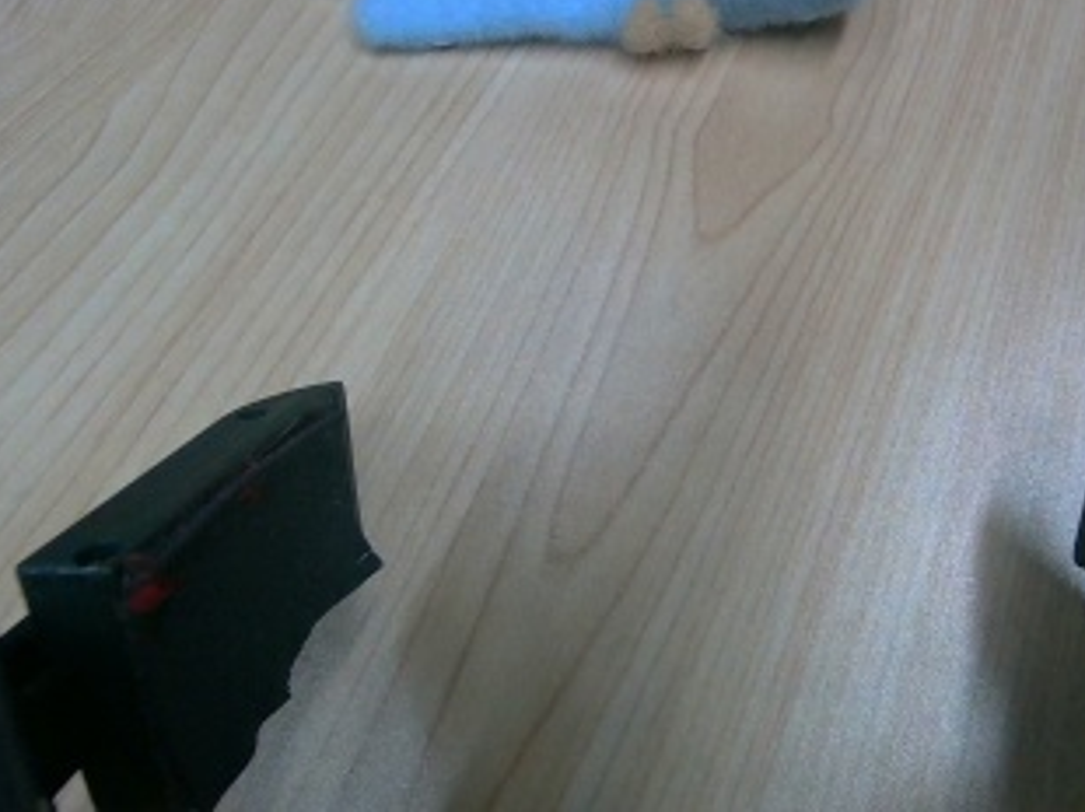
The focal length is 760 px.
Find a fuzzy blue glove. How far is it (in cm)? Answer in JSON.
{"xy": [645, 12], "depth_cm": 14.7}
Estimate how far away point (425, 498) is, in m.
0.112
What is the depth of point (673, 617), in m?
0.101
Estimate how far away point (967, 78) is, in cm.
14.2
